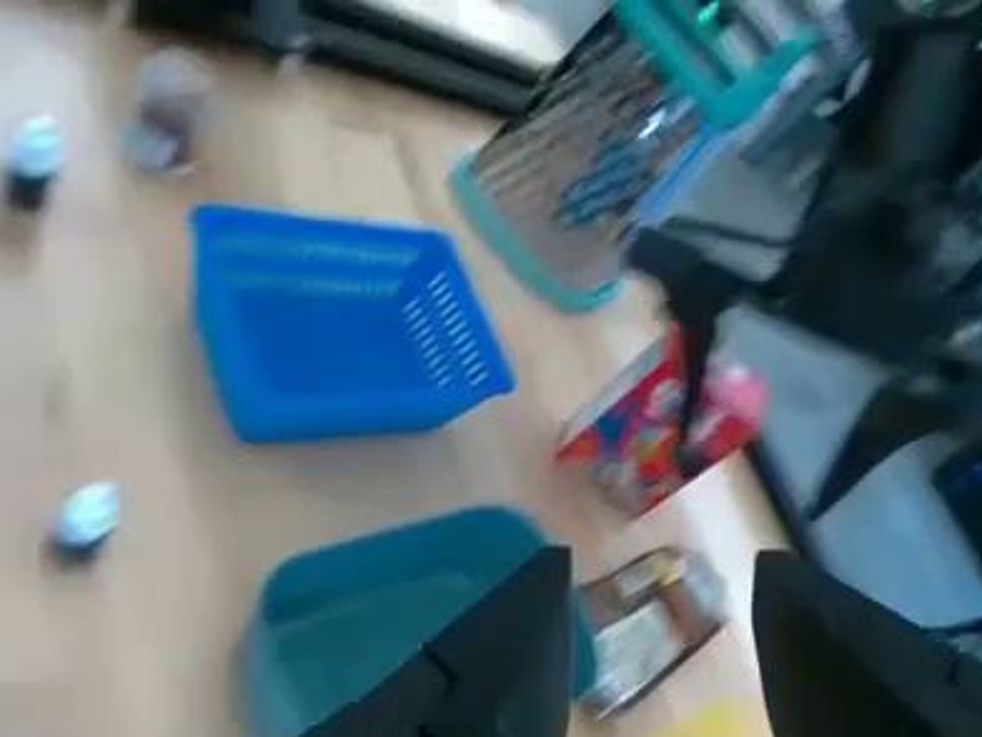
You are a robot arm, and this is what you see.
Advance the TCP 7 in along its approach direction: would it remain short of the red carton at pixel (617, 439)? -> Yes.
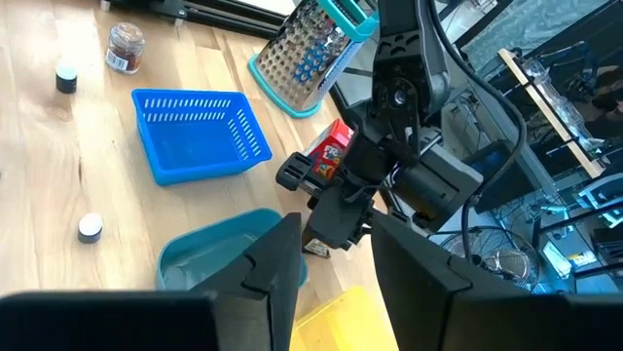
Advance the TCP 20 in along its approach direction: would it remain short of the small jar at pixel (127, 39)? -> No.
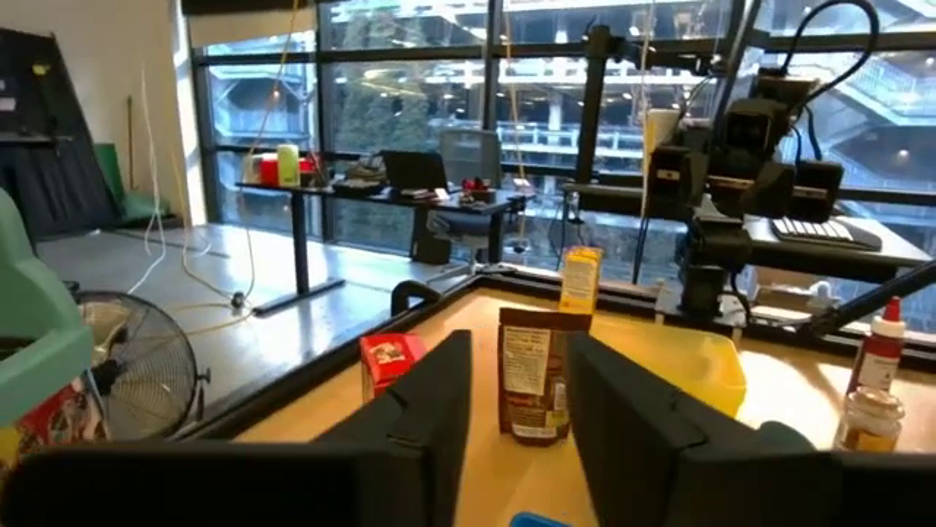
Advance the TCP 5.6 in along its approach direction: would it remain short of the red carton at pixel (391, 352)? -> Yes.
